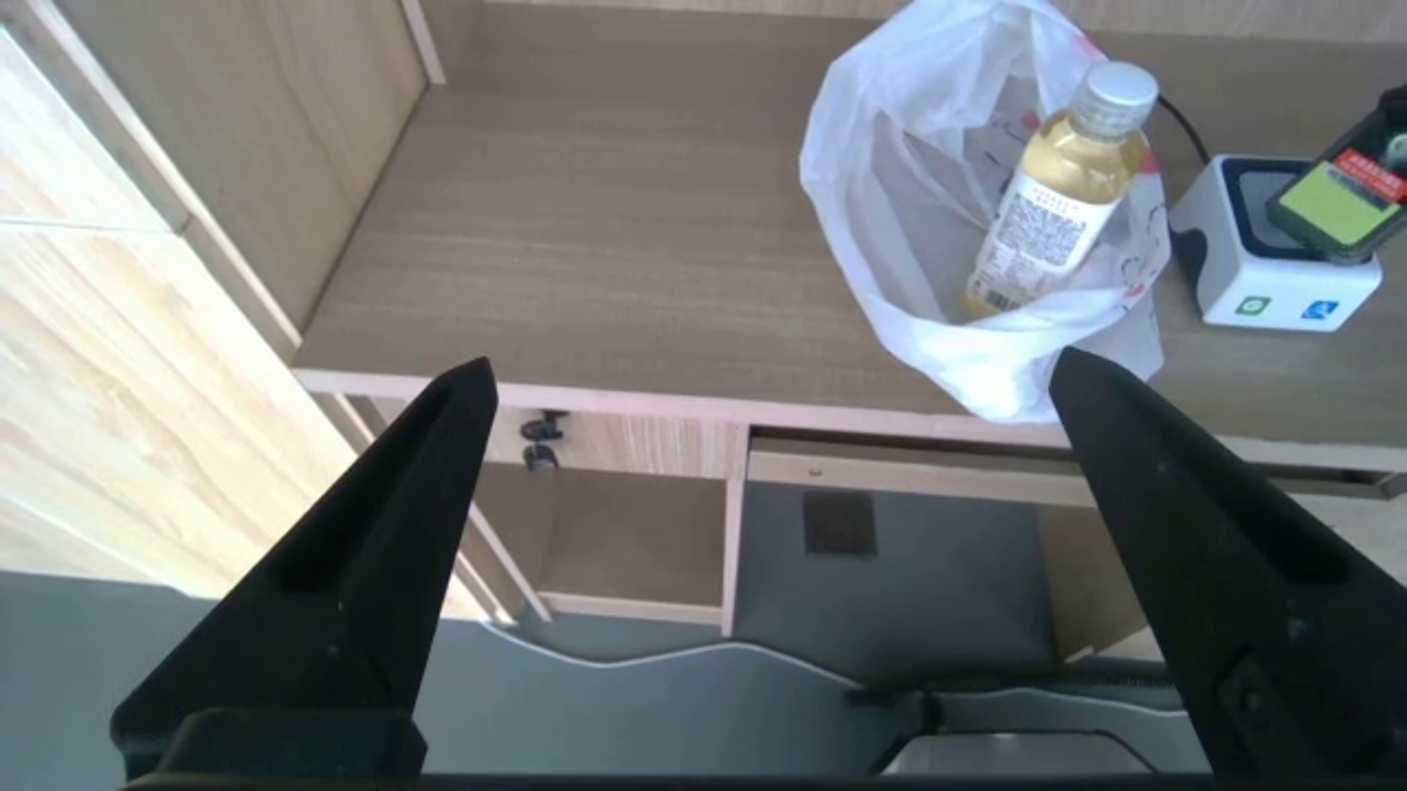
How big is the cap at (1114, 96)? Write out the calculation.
True size: about 4.0 cm
Opposite edges: (1096, 134), (1131, 64)
Size in pixels = sqrt((1131 - 1096)^2 + (134 - 64)^2) = 78 px
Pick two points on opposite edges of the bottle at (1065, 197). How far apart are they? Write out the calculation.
True size: about 5.7 cm
Opposite edges: (1018, 168), (1104, 221)
Size in pixels = sqrt((1104 - 1018)^2 + (221 - 168)^2) = 101 px
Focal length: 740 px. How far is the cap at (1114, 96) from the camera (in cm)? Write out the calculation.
Depth = focal length * true size / size in pixels = 740 * 4.0 / 78 = 37.9 cm
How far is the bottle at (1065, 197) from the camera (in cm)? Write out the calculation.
Depth = focal length * true size / size in pixels = 740 * 5.7 / 101 = 41.8 cm
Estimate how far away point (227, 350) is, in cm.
50.3
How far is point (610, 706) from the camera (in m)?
1.03
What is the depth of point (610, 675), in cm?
105.8
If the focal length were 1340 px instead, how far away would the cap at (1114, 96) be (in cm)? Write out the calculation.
Depth = focal length * true size / size in pixels = 1340 * 4.0 / 78 = 68.7 cm
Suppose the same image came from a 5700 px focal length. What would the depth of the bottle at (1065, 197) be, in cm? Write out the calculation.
Depth = focal length * true size / size in pixels = 5700 * 5.7 / 101 = 321.7 cm
